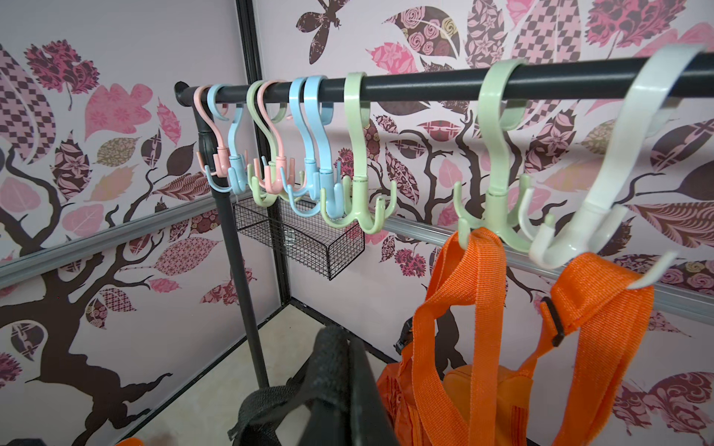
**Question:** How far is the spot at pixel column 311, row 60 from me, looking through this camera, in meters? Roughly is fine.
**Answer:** 0.60 m

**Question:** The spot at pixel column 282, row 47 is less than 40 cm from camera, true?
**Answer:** no

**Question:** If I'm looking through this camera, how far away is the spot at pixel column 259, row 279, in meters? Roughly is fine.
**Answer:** 0.89 m

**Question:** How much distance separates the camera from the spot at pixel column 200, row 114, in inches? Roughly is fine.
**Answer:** 13 in

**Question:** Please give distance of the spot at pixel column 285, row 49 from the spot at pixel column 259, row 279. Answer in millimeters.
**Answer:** 679 mm

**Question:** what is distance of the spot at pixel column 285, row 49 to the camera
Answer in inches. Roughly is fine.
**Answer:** 25 in

